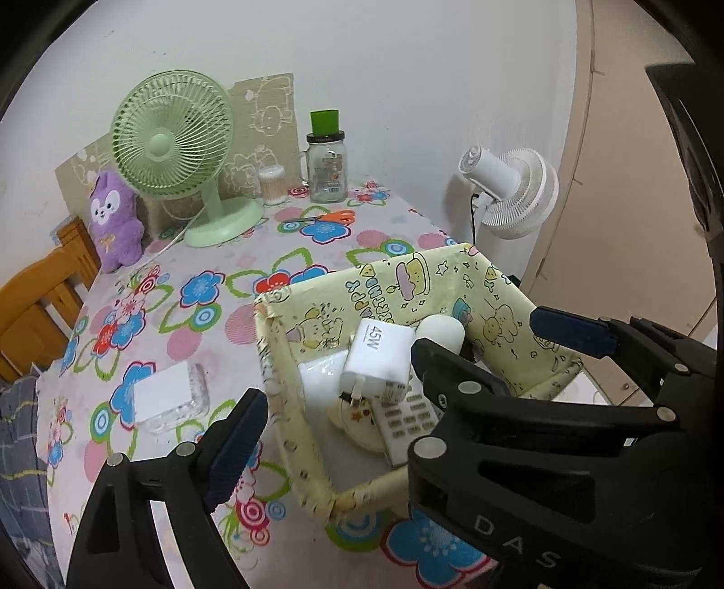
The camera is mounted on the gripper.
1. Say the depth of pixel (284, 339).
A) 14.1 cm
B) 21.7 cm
B
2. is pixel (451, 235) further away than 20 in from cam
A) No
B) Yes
B
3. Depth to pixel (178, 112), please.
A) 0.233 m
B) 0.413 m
A
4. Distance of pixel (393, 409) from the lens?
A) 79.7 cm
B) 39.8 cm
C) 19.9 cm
C
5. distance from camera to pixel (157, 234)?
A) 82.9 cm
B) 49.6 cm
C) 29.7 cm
B
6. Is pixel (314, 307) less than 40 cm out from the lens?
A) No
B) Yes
B
